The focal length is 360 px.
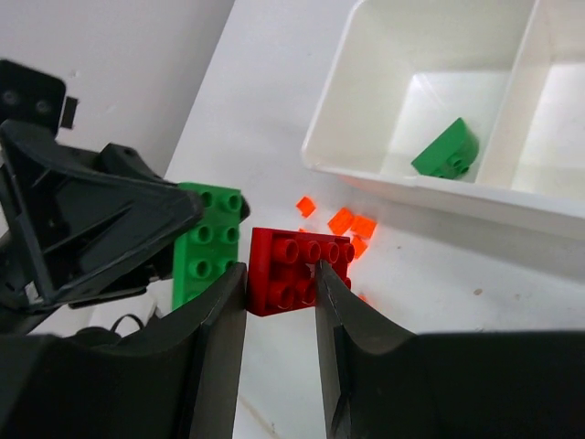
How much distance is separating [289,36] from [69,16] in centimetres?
33.9

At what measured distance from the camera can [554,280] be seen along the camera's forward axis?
0.744ft

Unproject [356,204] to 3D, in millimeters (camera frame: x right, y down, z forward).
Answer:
(59, -17, 343)

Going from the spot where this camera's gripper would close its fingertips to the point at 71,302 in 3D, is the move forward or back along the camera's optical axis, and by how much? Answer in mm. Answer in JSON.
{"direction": "forward", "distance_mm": 26}

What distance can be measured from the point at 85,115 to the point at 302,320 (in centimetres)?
50.0

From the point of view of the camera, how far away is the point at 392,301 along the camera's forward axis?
296 millimetres

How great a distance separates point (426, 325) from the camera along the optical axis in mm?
273

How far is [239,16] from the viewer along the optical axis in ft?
1.932

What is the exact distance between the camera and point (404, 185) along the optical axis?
0.213 m

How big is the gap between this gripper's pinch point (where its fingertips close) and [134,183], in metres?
0.079

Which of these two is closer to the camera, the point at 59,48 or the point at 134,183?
the point at 134,183

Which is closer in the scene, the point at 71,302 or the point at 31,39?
the point at 71,302

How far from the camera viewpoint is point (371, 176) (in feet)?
0.750

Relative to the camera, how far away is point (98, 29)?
562 millimetres

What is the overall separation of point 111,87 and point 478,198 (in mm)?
614

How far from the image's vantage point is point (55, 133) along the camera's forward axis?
0.778ft

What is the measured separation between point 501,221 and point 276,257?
187mm

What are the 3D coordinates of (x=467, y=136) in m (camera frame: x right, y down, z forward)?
(0.124, -0.061, 0.256)

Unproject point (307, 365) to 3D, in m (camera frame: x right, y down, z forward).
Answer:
(0.012, 0.133, 0.334)

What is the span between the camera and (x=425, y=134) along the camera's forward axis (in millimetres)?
310

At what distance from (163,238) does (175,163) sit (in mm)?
482

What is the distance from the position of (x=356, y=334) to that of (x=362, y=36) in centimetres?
27.2

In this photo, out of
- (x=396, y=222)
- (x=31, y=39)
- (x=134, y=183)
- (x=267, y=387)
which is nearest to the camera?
(x=134, y=183)

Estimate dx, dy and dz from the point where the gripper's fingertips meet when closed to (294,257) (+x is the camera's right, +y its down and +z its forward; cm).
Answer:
(0.5, -0.6, -1.3)

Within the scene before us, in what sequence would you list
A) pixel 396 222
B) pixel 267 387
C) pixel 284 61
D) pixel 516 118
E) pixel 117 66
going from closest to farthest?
pixel 516 118 → pixel 396 222 → pixel 267 387 → pixel 284 61 → pixel 117 66

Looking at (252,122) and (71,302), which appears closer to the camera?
(71,302)

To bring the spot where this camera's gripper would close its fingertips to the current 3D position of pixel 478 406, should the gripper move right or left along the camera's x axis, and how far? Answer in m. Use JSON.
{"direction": "right", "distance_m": 0.020}
